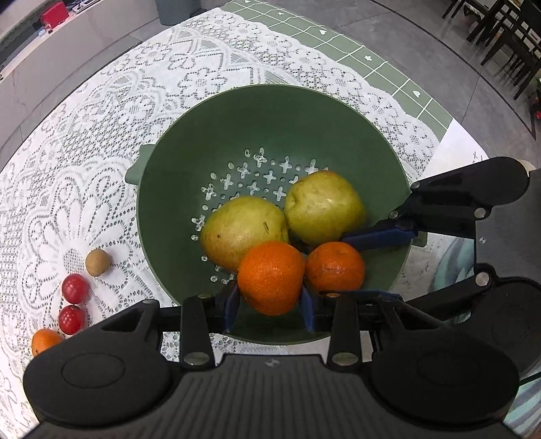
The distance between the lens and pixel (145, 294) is 21.3 cm.
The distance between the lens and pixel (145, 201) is 15.9 cm.
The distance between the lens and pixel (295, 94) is 19.4 cm.
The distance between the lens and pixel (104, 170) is 24.8 cm.
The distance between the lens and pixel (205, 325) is 8.3 cm.
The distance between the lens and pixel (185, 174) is 20.4 cm.
